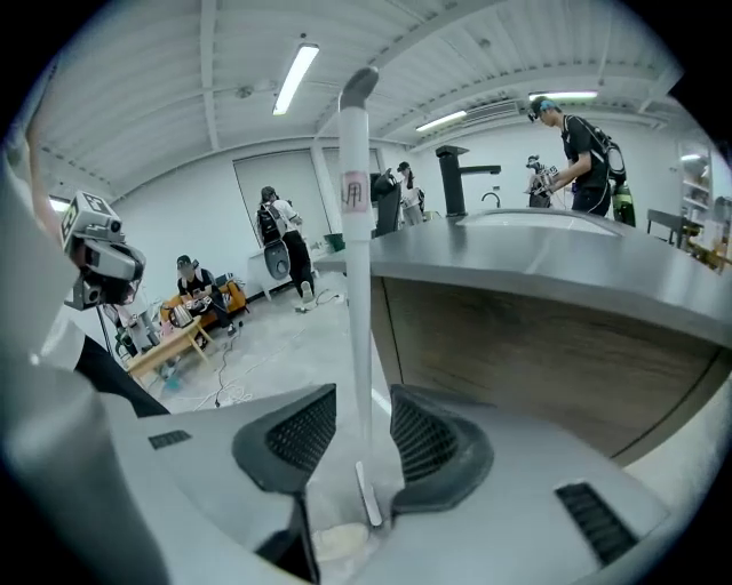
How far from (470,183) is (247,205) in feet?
16.228

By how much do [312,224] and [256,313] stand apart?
2.111 m

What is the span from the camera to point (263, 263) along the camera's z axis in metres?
2.647

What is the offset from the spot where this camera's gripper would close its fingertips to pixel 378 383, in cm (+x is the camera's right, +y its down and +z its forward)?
(7.1, 40.0, 77.4)

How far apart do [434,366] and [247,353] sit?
1.721 m

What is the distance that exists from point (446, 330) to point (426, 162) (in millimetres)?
5608

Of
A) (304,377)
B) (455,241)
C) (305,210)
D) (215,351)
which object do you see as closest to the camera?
(455,241)

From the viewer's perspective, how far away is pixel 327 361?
1.131m

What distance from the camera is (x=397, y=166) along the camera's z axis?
385.0 centimetres

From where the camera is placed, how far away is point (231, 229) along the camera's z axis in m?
2.302

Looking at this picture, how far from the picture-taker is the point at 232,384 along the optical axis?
1048 mm

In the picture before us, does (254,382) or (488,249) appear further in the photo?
(254,382)

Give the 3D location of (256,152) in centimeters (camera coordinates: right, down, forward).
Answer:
(-194.7, -262.7, 221.2)

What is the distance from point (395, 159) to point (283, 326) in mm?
4746

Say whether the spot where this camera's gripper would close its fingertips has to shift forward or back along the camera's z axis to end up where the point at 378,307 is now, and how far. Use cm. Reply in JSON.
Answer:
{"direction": "forward", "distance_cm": 12.8}

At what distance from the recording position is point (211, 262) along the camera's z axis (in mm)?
2205

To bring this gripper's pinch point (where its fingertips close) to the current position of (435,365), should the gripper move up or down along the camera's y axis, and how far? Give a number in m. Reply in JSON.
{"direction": "down", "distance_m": 0.033}

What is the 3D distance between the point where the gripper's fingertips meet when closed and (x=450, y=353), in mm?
128

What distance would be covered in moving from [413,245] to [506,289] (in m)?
0.109

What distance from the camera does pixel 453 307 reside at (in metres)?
0.150

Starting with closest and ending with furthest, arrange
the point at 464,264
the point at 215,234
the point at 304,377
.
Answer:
the point at 464,264 < the point at 304,377 < the point at 215,234

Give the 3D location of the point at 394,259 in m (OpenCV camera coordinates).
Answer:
(0.022, -0.032, 0.135)

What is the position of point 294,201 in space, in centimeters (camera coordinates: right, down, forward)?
(-139.7, -191.7, 296.9)

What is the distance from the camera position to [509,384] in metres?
0.140

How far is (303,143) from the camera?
2.595m

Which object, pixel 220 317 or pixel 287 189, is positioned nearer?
pixel 220 317
